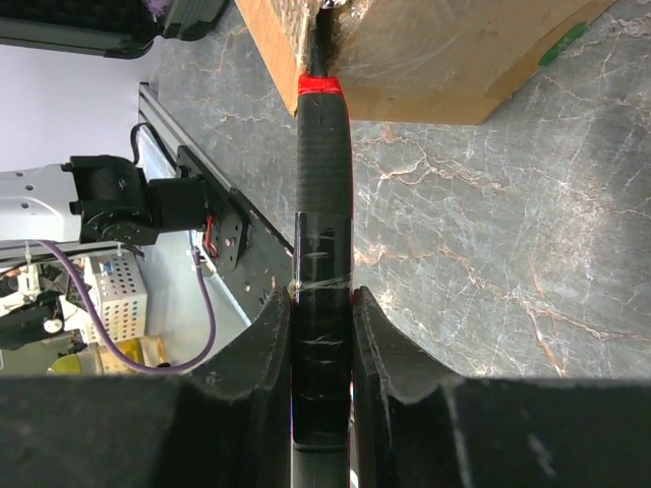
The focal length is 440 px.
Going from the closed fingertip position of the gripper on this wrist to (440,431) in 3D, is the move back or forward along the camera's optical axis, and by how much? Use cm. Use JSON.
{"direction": "back", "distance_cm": 11.5}

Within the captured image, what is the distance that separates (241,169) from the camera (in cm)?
46.5

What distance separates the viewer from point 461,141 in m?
0.24

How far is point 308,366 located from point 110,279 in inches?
30.99

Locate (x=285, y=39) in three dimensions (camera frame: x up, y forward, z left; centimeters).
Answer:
(7.1, 15.3, 1.4)

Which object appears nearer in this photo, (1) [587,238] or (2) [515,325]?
(1) [587,238]

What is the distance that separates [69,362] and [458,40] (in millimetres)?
771

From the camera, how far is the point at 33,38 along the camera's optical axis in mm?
422

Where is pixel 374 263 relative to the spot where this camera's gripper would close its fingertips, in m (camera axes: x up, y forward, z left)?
(0.003, 0.165, -0.035)

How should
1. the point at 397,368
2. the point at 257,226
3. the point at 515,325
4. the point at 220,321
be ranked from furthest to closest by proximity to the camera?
the point at 220,321, the point at 257,226, the point at 515,325, the point at 397,368

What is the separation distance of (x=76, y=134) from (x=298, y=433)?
74.3cm

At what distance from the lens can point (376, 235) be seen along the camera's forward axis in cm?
30.9

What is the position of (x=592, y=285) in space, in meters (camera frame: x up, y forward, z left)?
(-0.019, 0.197, -0.121)

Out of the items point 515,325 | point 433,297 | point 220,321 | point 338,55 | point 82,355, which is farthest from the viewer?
point 82,355

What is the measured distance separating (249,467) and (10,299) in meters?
1.46

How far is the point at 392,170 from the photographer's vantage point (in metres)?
0.29

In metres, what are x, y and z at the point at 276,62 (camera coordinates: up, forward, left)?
(0.069, 0.167, 0.019)

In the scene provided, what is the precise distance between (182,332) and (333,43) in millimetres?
631

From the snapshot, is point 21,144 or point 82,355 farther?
point 82,355

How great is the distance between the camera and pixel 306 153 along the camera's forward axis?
128 millimetres

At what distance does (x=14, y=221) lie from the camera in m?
0.40

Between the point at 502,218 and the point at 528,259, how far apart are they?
0.98 inches

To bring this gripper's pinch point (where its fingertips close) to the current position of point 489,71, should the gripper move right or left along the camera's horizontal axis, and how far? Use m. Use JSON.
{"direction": "right", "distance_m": 0.070}

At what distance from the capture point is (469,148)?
9.44 inches

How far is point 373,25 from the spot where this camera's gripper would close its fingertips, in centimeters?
8.6

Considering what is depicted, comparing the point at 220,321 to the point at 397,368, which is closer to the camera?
the point at 397,368

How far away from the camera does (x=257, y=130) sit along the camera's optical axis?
42.5 centimetres
